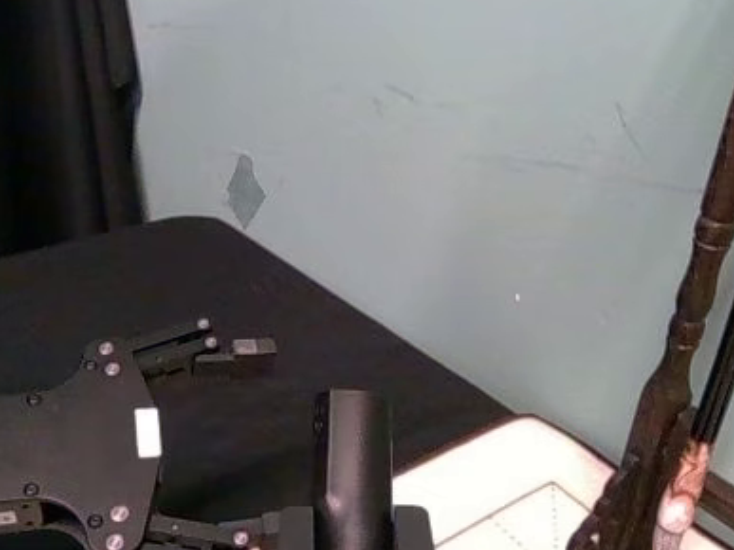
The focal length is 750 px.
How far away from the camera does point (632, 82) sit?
1.253 feet

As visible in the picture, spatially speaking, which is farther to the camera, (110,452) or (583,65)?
(583,65)

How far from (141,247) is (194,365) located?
0.43m

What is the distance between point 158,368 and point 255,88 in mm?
413

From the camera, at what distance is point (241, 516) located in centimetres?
39.9

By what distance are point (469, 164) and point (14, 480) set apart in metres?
0.33

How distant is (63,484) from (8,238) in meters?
0.70

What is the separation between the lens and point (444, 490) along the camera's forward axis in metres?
0.42

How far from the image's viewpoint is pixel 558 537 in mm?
395

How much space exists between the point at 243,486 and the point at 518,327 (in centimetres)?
19.8

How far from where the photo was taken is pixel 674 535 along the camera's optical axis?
286 millimetres

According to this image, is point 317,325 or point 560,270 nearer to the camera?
point 560,270

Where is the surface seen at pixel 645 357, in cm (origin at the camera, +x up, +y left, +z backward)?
(-4.5, -15.2, -41.6)

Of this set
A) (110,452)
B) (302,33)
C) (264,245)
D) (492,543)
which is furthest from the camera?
(264,245)

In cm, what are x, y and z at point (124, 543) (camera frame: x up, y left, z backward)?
(-8.8, 8.0, -23.8)

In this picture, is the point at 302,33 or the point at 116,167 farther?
the point at 116,167

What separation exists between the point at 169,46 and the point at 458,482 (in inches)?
21.05

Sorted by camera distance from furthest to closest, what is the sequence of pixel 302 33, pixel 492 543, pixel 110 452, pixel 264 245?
pixel 264 245 → pixel 302 33 → pixel 492 543 → pixel 110 452

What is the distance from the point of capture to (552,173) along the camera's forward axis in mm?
433

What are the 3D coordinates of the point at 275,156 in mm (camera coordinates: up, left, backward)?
(103, 80, -650)

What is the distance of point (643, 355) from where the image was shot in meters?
0.42

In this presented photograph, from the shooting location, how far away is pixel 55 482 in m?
0.24

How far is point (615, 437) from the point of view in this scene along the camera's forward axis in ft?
1.46
